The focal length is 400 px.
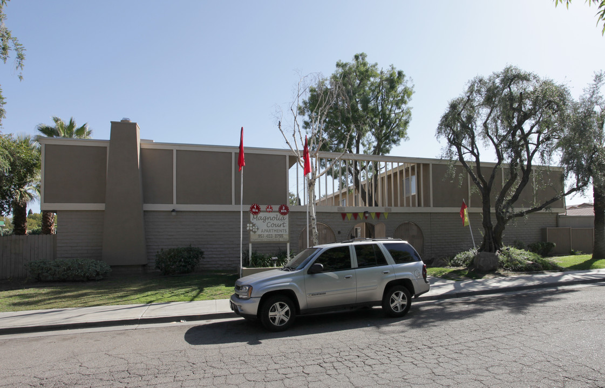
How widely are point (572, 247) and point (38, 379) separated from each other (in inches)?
1088

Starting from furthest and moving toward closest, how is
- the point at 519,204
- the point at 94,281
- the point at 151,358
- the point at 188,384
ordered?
the point at 519,204
the point at 94,281
the point at 151,358
the point at 188,384

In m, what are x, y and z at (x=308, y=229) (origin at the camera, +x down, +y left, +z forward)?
(1.42, -0.24, 15.84)

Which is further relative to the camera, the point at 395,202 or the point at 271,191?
the point at 395,202

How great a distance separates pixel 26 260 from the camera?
54.2ft

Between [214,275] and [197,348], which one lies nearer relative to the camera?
[197,348]

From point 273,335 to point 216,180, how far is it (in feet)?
39.1

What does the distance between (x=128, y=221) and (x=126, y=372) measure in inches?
481

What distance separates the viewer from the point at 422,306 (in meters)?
9.99

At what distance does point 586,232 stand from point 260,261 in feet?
69.6

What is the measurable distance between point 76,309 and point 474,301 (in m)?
10.2

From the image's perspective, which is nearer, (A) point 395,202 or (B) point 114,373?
(B) point 114,373

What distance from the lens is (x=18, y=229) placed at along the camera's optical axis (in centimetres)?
2395

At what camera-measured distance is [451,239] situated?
22.2m

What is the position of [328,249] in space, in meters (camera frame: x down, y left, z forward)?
(1.17, -0.56, 8.47)

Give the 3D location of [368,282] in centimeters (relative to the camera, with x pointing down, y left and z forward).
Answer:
(185, -137, 833)

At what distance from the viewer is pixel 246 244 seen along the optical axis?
736 inches

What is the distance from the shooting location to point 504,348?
20.0 ft

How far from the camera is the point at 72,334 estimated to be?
7.90 metres

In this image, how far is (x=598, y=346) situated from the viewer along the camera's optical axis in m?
6.09

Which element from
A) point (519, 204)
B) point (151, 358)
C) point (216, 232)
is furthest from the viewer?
point (519, 204)

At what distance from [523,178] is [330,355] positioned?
15.9 metres

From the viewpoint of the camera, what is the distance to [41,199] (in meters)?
16.3
